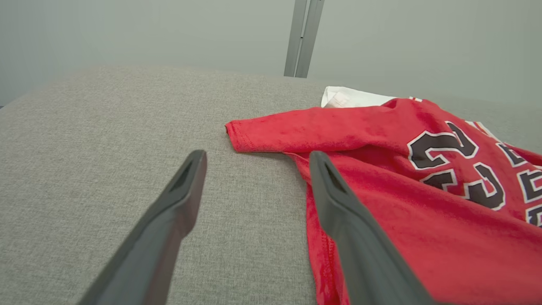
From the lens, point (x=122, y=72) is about 0.420m away.
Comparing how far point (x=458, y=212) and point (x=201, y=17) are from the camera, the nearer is point (x=458, y=212).
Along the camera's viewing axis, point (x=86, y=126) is 0.280m out.
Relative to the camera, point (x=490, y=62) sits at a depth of 0.828m.
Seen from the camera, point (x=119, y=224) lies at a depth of 0.194m.
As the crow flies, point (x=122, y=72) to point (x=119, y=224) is 0.330m.
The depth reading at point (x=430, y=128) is 0.260m.
